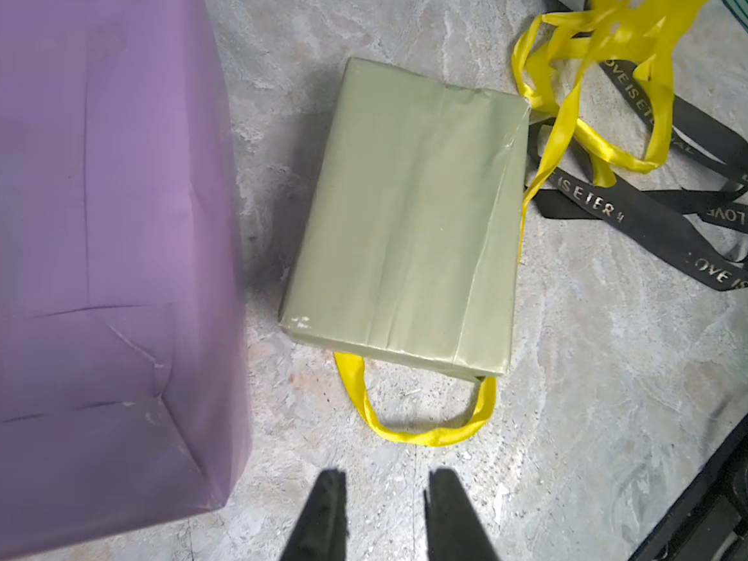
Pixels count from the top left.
Q1. Tell me the along-axis distance from the gripper's tips to the purple box located at column 14, row 366. Measure in cm. Digits only.
A1. 5.0

Q2. how far is the purple box located at column 14, row 366 off the gripper centerline, left or right in cm? Digits only. Positive means right.
A2. -12.5

